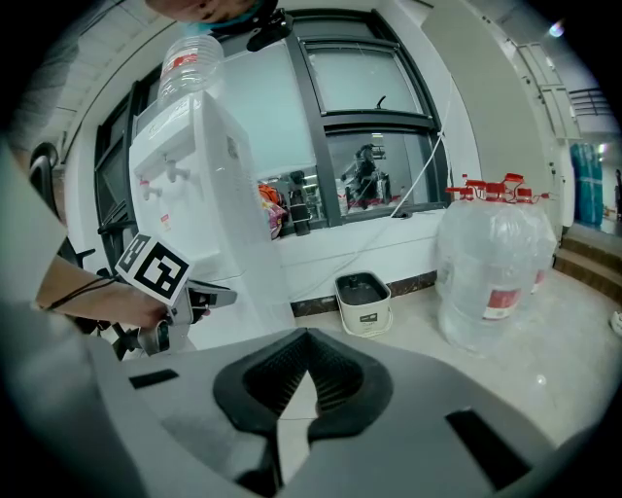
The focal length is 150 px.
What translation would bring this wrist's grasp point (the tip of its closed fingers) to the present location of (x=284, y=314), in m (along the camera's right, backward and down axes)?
(-0.092, -0.414, 0.173)

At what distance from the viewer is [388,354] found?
0.217 ft

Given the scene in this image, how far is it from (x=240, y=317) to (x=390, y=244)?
0.64 m

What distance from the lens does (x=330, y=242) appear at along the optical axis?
615 mm

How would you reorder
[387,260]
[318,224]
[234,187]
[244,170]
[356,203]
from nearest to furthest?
1. [234,187]
2. [244,170]
3. [387,260]
4. [318,224]
5. [356,203]

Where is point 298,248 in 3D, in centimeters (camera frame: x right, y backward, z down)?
(-5.1, -62.1, -2.3)

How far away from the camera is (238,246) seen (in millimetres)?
302

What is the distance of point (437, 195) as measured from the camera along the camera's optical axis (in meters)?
0.89

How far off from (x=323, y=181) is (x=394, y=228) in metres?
0.45

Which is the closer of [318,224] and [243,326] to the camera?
[243,326]

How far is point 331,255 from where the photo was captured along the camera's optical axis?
62.7 cm

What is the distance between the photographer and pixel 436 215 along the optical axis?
671 mm

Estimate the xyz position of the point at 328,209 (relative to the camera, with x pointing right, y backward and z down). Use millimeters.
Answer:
(104, -810, -252)

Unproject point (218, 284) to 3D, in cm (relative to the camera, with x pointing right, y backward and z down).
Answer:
(-20.3, -28.8, 6.7)

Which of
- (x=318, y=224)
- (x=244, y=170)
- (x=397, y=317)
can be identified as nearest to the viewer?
(x=244, y=170)

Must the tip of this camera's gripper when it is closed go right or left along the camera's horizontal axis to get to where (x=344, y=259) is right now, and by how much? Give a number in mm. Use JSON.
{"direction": "right", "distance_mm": 155}

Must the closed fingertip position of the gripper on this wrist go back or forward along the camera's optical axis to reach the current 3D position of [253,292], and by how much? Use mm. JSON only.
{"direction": "forward", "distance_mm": 218}

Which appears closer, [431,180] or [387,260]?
[387,260]

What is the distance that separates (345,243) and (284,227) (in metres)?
0.41

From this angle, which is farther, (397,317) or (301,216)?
(301,216)

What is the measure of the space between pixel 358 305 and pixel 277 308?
26.0cm

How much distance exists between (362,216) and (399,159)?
59.4 centimetres

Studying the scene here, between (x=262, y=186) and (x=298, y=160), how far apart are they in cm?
28.9

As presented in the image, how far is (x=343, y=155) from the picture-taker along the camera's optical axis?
876 millimetres

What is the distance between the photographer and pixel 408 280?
65.5 cm

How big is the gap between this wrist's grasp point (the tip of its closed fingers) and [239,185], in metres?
0.38

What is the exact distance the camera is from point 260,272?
0.40m
